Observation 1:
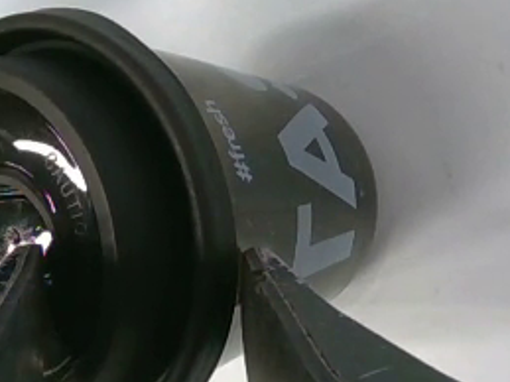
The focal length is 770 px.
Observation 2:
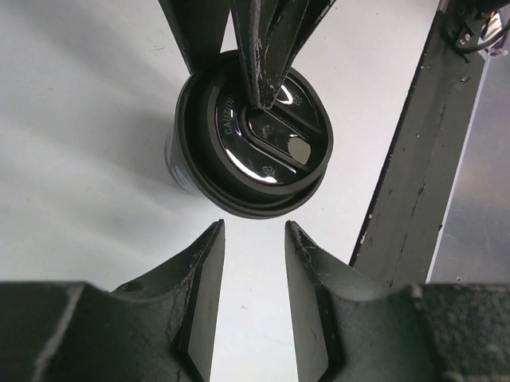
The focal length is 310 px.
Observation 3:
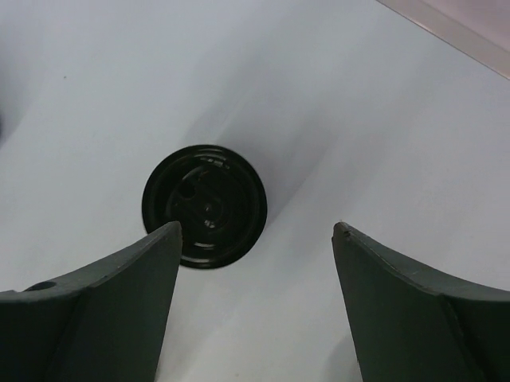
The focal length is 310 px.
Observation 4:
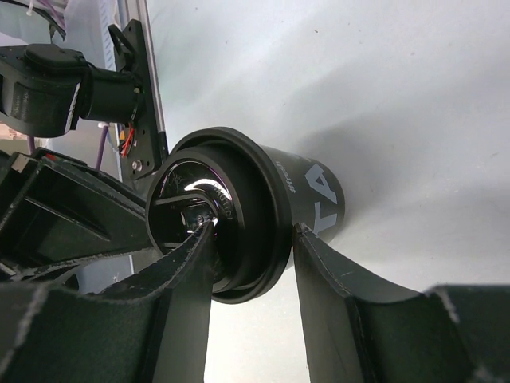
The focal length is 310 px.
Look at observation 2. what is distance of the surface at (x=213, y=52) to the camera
16.6 cm.

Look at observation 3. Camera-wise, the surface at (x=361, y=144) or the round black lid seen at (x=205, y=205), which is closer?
The round black lid seen at (x=205, y=205).

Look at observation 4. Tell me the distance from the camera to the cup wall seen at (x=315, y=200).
17.6 cm.

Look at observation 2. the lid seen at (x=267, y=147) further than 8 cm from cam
Yes.

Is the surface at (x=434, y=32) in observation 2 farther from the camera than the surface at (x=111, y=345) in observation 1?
Yes.

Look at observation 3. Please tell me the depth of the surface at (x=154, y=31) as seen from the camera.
32.1 cm.

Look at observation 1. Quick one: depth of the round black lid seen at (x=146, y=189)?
13.8 cm.

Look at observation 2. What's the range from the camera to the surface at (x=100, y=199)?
21.9 cm.

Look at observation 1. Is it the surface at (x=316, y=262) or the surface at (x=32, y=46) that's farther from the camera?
The surface at (x=316, y=262).

